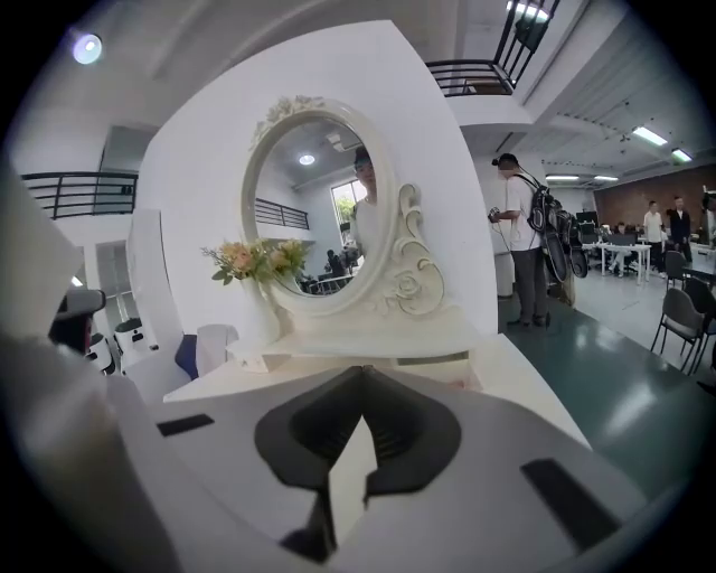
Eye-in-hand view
Give the depth of the point at 274,272 relative to the camera. Roughly is fine.
~52 cm
Range to the point at 380,332? Roughly is fine.
~40 cm
Which is closer to the camera if you compare the point at 401,253 and the point at 270,231?
the point at 401,253
Along the viewing direction, how far away is the point at 407,291? Roughly is fine.
~38 cm
is the point at 368,167 closer than 90 cm to the camera
yes
